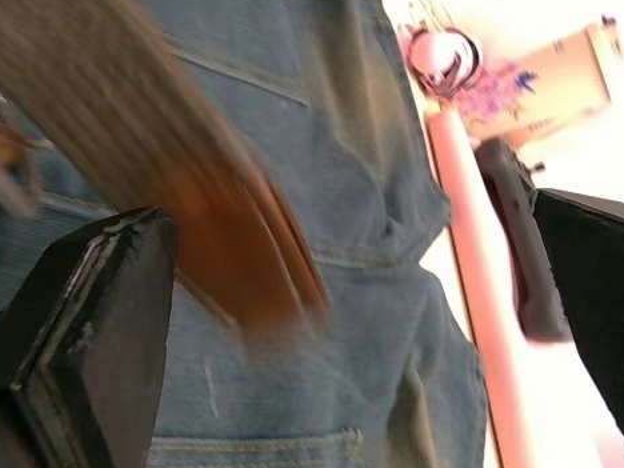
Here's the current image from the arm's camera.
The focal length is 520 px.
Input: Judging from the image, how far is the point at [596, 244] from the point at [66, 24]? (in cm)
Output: 9.7 cm
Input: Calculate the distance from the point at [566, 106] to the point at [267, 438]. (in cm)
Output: 51.5 cm
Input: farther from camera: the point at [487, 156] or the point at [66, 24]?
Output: the point at [487, 156]
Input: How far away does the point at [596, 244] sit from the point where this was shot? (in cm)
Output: 8.2 cm
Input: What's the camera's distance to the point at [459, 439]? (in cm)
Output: 33.0 cm
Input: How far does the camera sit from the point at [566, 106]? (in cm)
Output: 55.3 cm
